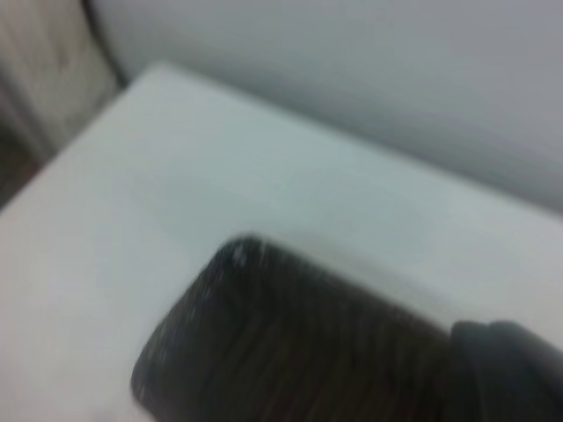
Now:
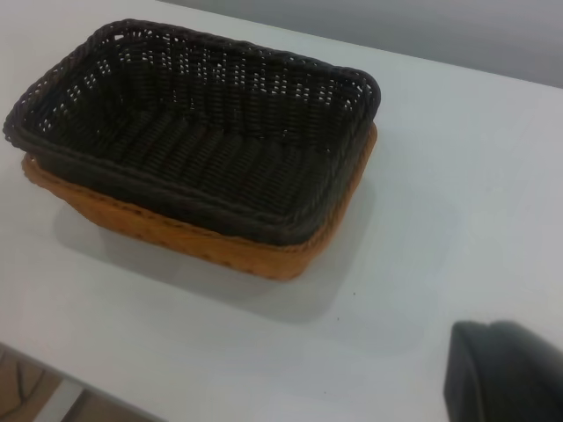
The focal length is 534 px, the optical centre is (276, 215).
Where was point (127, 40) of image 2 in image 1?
[245, 255]
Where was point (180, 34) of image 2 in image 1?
[293, 265]
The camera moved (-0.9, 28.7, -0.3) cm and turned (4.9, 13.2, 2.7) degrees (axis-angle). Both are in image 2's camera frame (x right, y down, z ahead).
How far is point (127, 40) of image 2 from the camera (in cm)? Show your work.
Same point in image 1: (245, 255)
Lens distortion: small
Corrected for the turn = (245, 255) rotated by (-4.9, -13.2, -2.7) degrees = (120, 309)
Shift in y = 309 − 40 = 269 px
Pixels from centre = 309 − 215 = 94 px
Depth = (focal length × move down − pixels from centre × move ahead) ÷ shift = (534 × 28.7 − 94 × (-0.3)) ÷ 269 = (15325.8 − (-28.2)) ÷ 269 = 15354 ÷ 269 = 57.1 cm
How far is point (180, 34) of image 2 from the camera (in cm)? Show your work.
Same point in image 1: (293, 265)
Lens distortion: small
Corrected for the turn = (293, 265) rotated by (-4.9, -13.2, -2.7) degrees = (172, 315)
Shift in y = 315 − 34 = 281 px
Pixels from centre = 315 − 215 = 100 px
Depth = (focal length × move down − pixels from centre × move ahead) ÷ shift = (534 × 28.7 − 100 × (-0.3)) ÷ 281 = (15325.8 − (-30)) ÷ 281 = 15355.8 ÷ 281 = 54.6 cm
